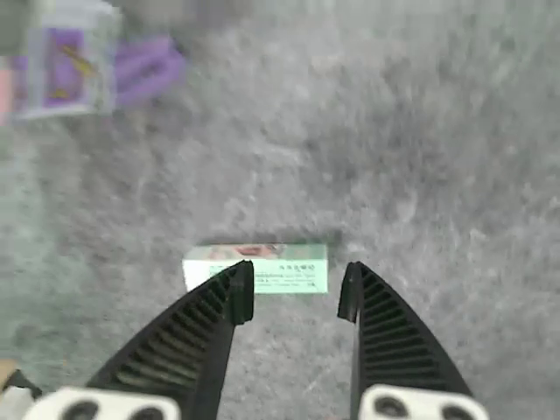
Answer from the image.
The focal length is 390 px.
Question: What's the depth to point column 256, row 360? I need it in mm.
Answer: 196 mm

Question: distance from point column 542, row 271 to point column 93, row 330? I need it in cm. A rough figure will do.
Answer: 21 cm

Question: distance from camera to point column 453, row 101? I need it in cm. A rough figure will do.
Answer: 16 cm

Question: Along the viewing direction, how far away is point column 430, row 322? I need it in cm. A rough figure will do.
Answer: 19 cm

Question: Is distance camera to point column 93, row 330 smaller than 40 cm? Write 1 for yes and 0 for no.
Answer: 1

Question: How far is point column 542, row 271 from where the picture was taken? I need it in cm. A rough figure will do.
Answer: 18 cm

